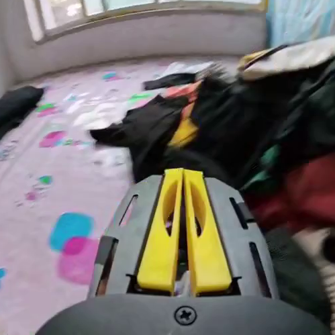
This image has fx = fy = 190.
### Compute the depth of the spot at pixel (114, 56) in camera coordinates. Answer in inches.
About 61.6 inches from the camera.

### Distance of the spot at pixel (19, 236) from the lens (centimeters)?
Close to 43.0 centimeters.

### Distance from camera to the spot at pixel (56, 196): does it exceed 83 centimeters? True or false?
False.

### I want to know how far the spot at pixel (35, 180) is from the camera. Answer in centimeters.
Depth: 58.3 centimeters.

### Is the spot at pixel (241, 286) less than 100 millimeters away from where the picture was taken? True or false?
True.

